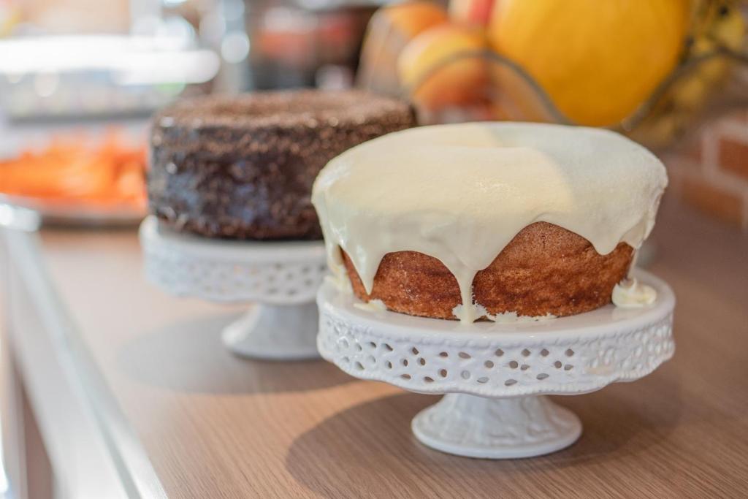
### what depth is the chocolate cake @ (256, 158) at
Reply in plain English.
107.9 centimeters, roughly.

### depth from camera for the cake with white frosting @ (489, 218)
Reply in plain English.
The camera is 85.1 centimeters from the cake with white frosting @ (489, 218).

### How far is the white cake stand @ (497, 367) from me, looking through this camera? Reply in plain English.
About 86.6 centimeters from the camera.

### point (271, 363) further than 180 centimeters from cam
no

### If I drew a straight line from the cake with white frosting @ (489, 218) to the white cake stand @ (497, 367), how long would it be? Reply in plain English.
Estimated: 9.3 centimeters.

